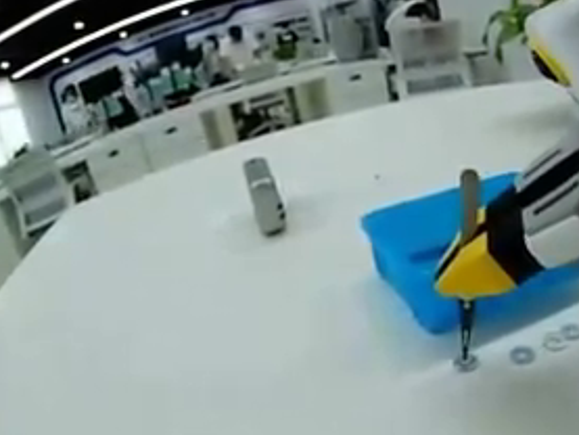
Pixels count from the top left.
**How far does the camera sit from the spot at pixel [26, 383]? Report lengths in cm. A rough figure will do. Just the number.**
37

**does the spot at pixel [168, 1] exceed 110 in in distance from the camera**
yes

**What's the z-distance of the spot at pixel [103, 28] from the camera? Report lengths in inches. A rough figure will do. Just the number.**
212

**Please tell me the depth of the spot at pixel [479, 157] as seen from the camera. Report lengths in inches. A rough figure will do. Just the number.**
23

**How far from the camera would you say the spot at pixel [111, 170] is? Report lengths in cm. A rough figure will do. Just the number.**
266

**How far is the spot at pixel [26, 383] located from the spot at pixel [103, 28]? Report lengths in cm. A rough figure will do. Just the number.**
624

